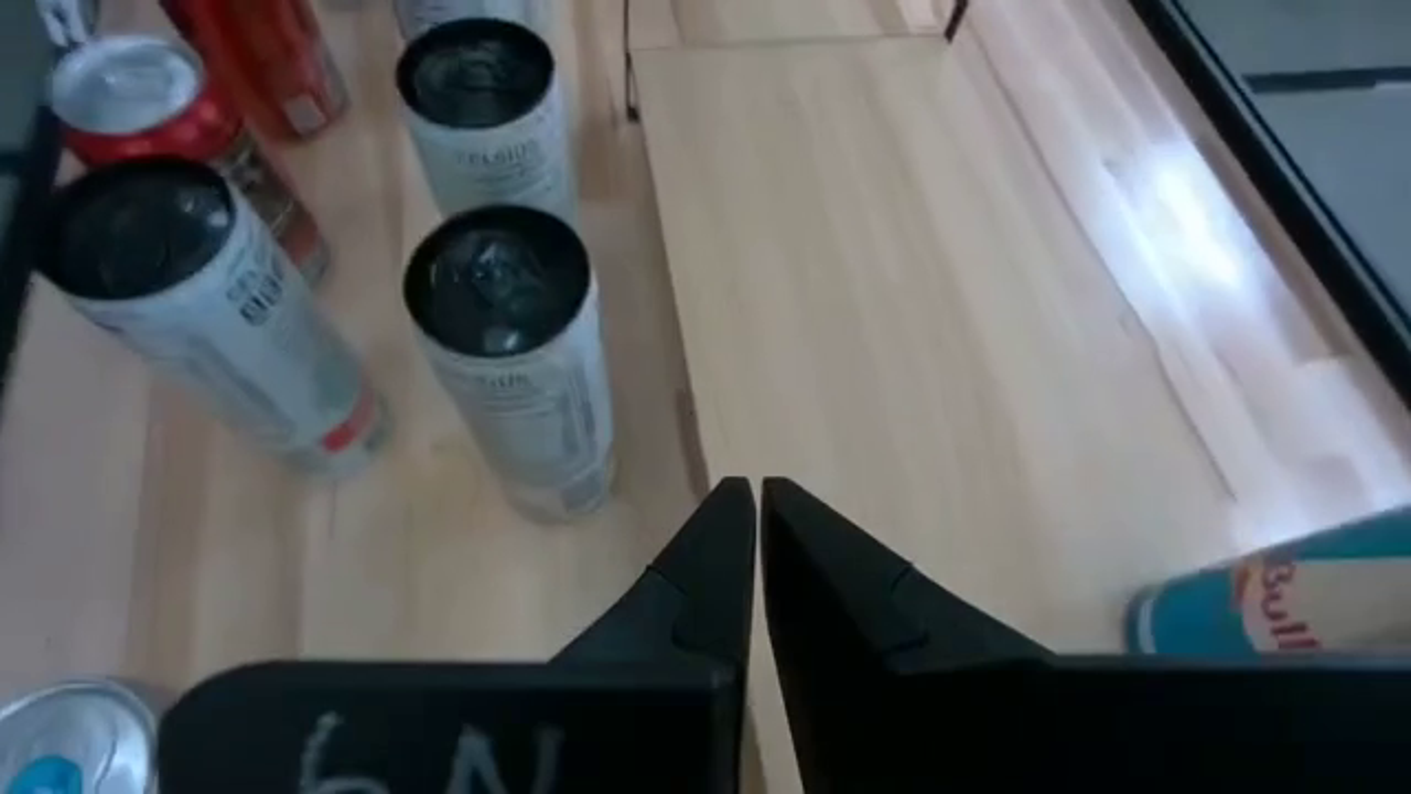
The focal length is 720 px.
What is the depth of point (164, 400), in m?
0.346
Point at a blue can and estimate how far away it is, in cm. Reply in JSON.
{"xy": [1315, 594], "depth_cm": 20.4}
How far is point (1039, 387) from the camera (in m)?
0.335
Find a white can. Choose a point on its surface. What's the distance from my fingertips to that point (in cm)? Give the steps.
Where the fingertips would meet: at (770, 513), depth ~ 10.9 cm
White can: at (168, 265), depth ~ 20.5 cm
Ahead = object depth - fingertip depth = 20.5 - 10.9 = 9.6 cm
Right of the fingertips ~ -16.4 cm
Down from the fingertips ~ -5.5 cm
Total distance = sqrt(ahead**2 + right**2 + down**2) = sqrt(9.6**2 + (-16.4)**2 + (-5.5)**2) = 19.8 cm
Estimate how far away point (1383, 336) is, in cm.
40.6
